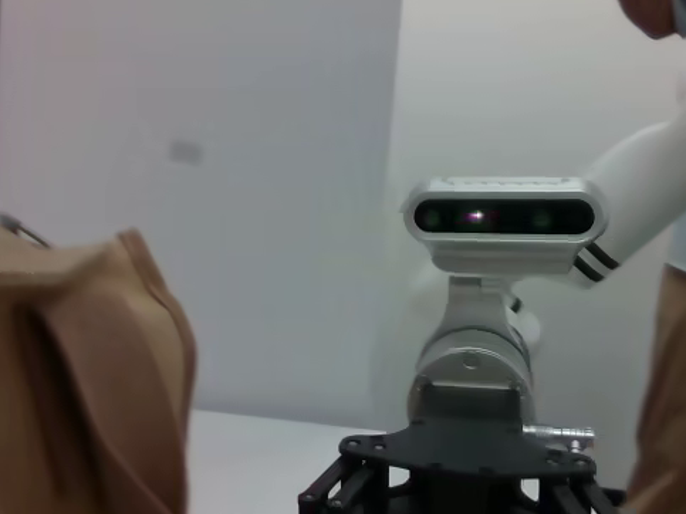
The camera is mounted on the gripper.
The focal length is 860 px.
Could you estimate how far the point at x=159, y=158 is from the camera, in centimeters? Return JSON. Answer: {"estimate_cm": 91.9}
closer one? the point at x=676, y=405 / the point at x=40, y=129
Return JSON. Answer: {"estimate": "point at x=40, y=129"}
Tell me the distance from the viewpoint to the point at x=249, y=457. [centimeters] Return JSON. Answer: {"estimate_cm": 80.2}
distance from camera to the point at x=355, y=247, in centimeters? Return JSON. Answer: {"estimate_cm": 92.4}
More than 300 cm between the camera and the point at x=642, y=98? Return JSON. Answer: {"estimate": false}
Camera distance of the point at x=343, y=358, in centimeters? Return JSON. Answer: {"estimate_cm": 93.7}
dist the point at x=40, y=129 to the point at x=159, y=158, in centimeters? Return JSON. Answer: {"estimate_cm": 13.0}
